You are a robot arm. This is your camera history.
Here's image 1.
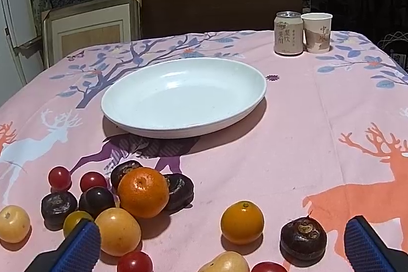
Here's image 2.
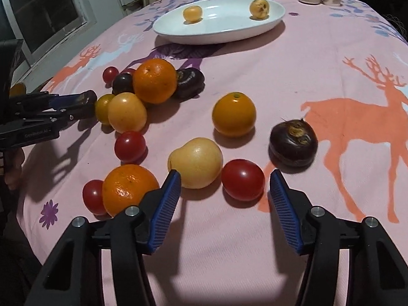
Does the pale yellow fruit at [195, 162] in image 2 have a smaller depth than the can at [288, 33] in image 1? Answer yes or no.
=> yes
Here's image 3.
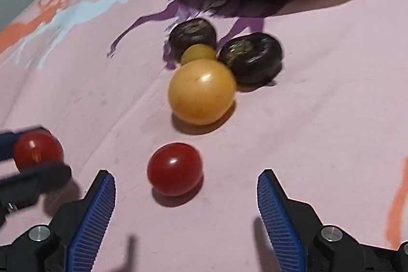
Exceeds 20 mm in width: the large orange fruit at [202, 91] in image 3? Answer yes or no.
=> yes
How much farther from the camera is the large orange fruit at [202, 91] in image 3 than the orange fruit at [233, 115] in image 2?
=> 27 mm
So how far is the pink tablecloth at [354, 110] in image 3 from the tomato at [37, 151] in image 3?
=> 189 mm
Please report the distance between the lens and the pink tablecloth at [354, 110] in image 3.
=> 167 mm
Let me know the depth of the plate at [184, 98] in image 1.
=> 496 mm
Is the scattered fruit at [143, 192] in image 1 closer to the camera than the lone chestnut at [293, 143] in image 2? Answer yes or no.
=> no
